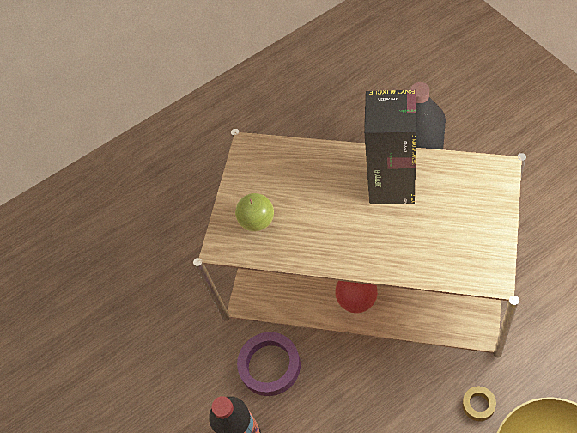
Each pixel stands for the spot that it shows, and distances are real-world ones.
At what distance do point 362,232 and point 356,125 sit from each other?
1.451 ft

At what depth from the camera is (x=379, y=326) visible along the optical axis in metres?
1.327

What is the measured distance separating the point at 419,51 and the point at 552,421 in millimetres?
839

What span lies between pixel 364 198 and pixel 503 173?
22.7 centimetres

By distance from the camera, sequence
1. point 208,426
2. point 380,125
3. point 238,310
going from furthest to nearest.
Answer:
point 238,310
point 208,426
point 380,125

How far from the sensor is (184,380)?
1.331 metres

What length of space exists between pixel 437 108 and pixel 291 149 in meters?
0.254

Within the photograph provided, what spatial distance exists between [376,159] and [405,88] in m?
0.555

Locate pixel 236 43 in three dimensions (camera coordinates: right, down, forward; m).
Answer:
(-0.181, -0.602, 2.619)

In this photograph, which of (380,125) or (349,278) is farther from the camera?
(349,278)

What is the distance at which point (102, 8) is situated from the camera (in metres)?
2.797

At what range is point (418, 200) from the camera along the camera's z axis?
119.4 cm

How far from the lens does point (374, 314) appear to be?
1.339m

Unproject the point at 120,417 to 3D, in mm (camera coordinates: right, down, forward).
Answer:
(-291, 349, 1311)

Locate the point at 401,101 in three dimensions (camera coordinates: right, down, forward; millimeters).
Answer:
(160, -162, 1057)

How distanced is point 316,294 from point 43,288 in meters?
0.532

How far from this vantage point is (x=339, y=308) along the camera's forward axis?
135.4 cm

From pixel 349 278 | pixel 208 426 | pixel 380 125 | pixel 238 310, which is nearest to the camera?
pixel 380 125

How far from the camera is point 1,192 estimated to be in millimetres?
2419

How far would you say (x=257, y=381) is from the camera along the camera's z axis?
4.219 ft

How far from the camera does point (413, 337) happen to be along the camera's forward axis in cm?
130.8
